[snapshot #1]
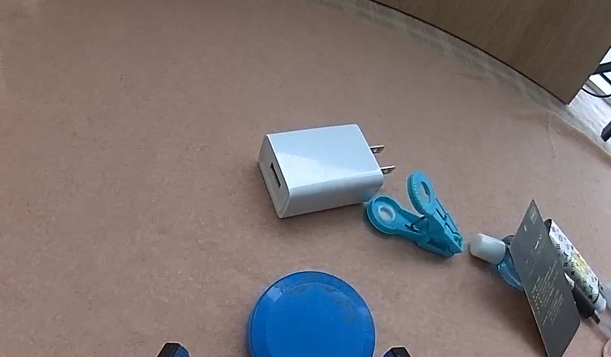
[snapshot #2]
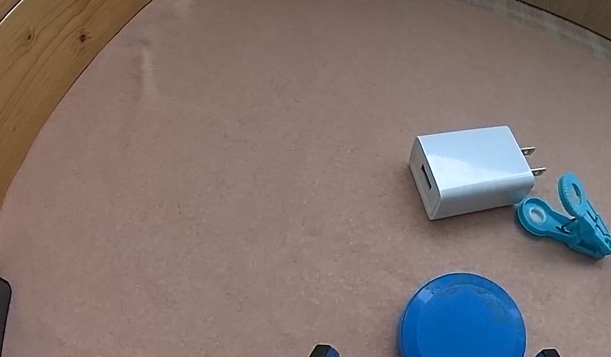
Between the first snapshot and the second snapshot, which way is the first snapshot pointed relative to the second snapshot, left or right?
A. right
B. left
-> A
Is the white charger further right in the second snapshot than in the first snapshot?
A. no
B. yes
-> B
